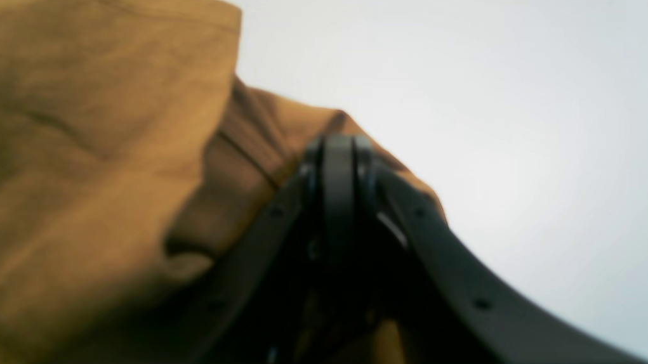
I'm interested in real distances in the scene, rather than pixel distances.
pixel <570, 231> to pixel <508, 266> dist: 0.040 metres
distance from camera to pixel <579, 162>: 0.165 metres
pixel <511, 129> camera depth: 0.164 metres
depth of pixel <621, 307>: 0.133 metres
